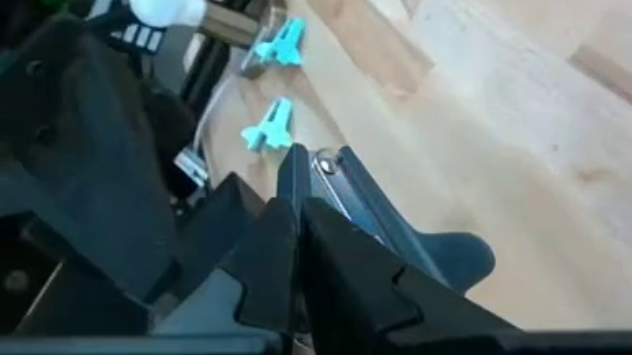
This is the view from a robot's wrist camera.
Operator: Between the point at x=345, y=285 and the point at x=624, y=28, what's closest to the camera?
Robot: point at x=345, y=285
Operator: What's the distance to the point at x=593, y=257 from the camera position? (Unit: centimeters) Just the number.
Robot: 23.9
Operator: Camera-to-point at x=417, y=212 range? (Unit: centimeters) Just the number.
Robot: 32.9
